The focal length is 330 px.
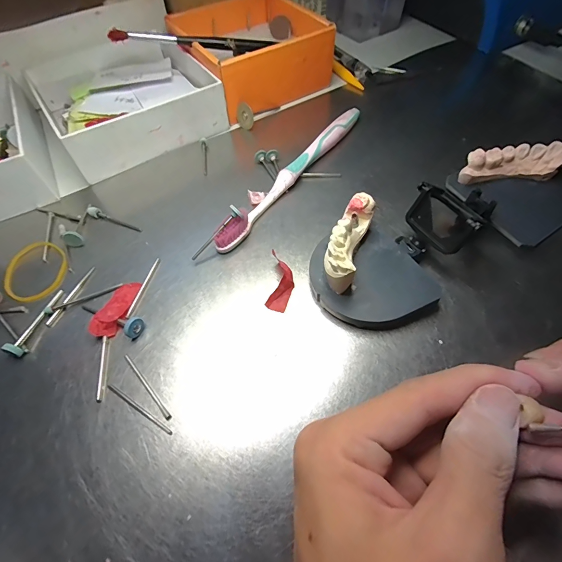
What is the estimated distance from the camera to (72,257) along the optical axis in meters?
0.221

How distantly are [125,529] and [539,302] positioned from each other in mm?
245

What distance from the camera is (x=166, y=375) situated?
175 millimetres

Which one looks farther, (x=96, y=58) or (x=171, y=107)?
(x=96, y=58)

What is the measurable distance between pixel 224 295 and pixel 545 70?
0.398 m

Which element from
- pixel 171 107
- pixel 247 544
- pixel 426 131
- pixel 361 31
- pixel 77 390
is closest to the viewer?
pixel 247 544

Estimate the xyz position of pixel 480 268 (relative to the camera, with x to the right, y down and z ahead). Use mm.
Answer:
(125, -8, 205)

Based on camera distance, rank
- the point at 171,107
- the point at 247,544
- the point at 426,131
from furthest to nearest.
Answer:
the point at 426,131, the point at 171,107, the point at 247,544

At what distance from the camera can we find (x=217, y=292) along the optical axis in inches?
7.90

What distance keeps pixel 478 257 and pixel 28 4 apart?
0.468 metres

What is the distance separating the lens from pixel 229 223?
0.209m

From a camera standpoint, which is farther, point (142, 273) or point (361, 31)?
point (361, 31)

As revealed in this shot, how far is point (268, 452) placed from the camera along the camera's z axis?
154mm

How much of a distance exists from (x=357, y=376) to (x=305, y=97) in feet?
0.909

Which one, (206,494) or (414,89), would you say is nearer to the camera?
(206,494)

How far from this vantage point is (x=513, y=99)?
33.2 cm

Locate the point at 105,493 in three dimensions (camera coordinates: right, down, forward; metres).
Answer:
(-0.079, 0.095, 0.147)

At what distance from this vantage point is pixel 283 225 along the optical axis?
22.9 cm

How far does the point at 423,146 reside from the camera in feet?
0.936

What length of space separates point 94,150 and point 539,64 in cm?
43.3

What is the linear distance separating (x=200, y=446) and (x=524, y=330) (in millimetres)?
185

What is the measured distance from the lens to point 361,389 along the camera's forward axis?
16.8 centimetres

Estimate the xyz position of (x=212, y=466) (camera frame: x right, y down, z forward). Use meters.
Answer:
(-0.032, 0.085, 0.151)
